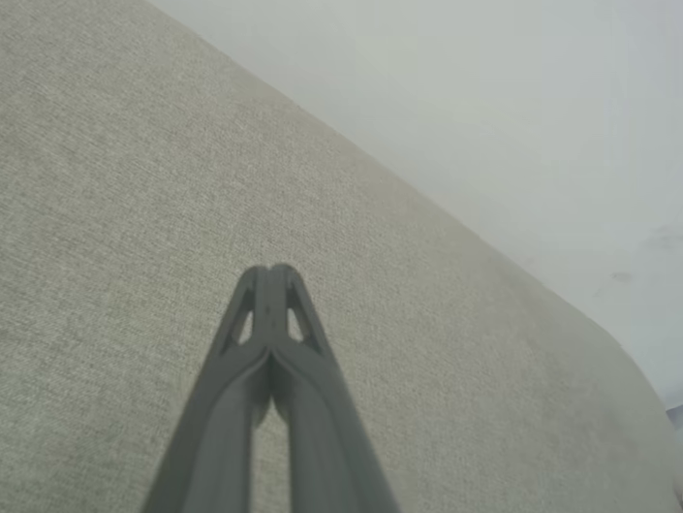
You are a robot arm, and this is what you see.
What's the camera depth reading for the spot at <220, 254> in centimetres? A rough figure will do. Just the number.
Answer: 24
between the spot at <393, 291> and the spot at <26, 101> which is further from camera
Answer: spot at <393, 291>
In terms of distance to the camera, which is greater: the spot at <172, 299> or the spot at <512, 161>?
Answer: spot at <512, 161>
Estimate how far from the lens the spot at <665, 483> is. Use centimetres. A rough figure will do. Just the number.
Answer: 47
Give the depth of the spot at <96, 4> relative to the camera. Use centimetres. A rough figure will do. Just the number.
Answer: 31
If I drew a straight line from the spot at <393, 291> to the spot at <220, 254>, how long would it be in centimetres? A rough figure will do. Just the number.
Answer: 13
